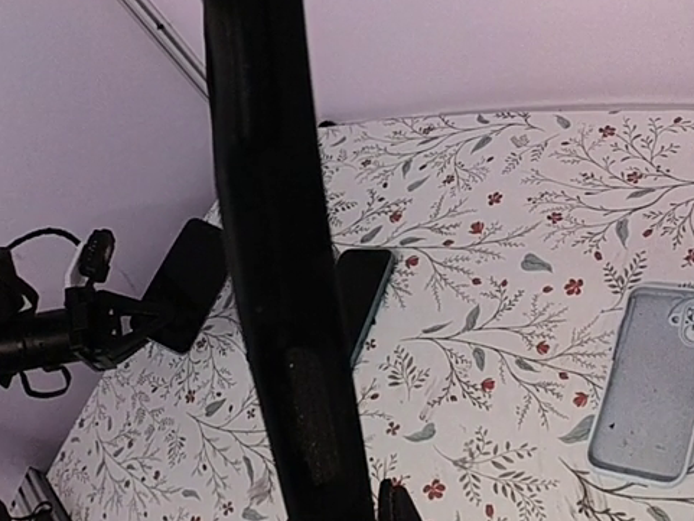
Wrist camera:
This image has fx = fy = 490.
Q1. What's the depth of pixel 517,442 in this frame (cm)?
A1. 33.3

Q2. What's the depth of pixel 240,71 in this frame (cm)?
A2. 4.5

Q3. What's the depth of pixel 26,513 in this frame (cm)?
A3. 58.9

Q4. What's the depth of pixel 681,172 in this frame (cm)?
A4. 38.0

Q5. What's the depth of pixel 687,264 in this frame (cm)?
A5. 33.3

